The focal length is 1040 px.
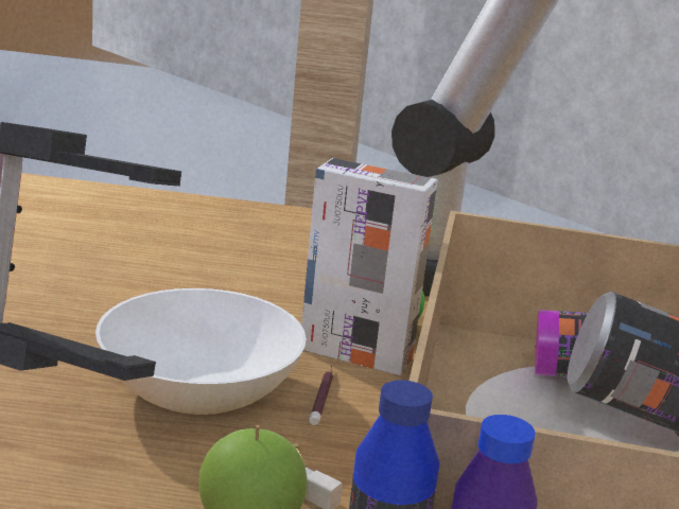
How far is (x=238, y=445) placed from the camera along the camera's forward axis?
67.7 cm

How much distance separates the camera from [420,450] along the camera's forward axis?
1.952ft

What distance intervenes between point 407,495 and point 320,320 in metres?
0.349

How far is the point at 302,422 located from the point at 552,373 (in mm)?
201

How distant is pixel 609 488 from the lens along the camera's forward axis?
2.060 ft

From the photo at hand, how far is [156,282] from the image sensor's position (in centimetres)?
105.4

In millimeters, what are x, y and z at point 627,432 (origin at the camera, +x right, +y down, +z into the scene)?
(217, 134, 782)

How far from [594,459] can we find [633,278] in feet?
1.247

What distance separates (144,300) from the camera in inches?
35.33

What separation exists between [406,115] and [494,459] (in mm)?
535

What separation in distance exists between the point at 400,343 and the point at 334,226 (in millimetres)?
118

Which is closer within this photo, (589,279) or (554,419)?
(554,419)

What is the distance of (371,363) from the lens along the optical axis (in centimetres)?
92.7

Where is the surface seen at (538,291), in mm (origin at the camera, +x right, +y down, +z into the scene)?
(190, 35, 990)

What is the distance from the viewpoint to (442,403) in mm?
878

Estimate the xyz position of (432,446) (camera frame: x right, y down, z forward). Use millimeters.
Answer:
(54, 112, 605)

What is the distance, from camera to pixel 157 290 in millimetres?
1038

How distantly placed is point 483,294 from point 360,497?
42.6 cm

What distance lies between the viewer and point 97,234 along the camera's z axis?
1.155 meters
